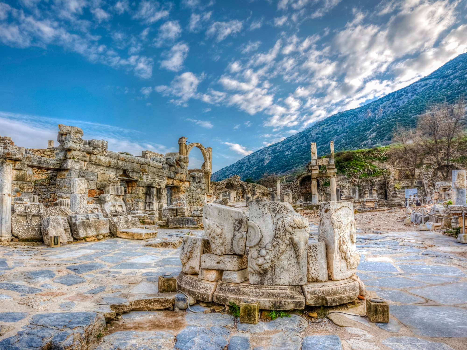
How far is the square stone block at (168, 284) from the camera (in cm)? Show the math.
Opposite edges: (158, 283), (176, 283)
True size: about 20.9 cm
Size in pixels = 176 - 158 = 18 px
Focal length: about 270 px
Distance = focal length * true size / size in pixels = 270 * 20.9 / 18 = 313.5 cm
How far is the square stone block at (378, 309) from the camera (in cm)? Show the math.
Opposite edges: (377, 298), (377, 322)
True size: about 21.6 cm
Size in pixels = 322 - 298 = 24 px
Distance = focal length * true size / size in pixels = 270 * 21.6 / 24 = 243.0 cm
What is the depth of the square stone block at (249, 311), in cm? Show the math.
Opposite edges: (248, 298), (248, 323)
True size: about 22.0 cm
Size in pixels = 323 - 298 = 25 px
Distance = focal length * true size / size in pixels = 270 * 22.0 / 25 = 237.6 cm
